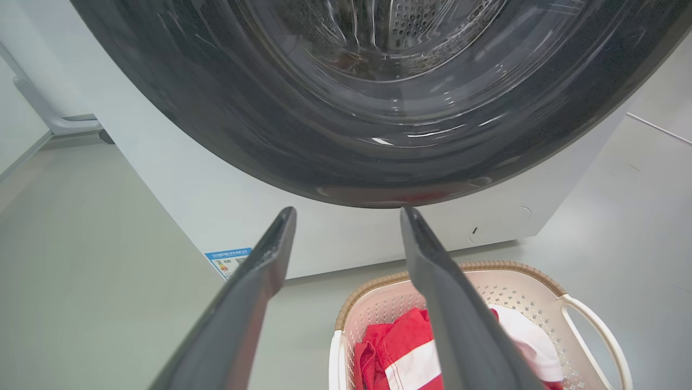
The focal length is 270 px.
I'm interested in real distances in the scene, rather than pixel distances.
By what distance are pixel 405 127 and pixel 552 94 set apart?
14.9 cm

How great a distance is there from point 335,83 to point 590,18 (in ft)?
0.77

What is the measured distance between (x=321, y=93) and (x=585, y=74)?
25.6 cm

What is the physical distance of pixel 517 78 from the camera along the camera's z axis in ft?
0.86

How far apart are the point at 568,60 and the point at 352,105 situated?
0.687 ft

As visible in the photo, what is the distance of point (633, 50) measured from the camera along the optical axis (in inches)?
8.99

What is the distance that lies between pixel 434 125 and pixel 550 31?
130mm

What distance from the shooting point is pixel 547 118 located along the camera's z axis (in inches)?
10.74

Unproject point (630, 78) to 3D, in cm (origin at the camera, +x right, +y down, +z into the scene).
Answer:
(27.7, -12.4, 24.5)

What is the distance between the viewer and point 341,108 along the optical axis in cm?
26.5

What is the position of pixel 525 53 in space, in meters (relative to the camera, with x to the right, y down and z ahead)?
(0.173, -0.148, 0.252)

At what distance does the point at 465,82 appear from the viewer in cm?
27.4

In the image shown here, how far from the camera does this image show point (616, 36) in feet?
0.74

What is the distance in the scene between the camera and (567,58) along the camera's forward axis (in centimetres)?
24.3

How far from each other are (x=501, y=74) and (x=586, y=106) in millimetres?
95

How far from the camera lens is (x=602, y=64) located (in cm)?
24.0

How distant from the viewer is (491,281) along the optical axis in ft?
1.17

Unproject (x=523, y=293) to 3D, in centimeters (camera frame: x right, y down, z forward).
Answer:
(22.5, 11.3, 33.5)
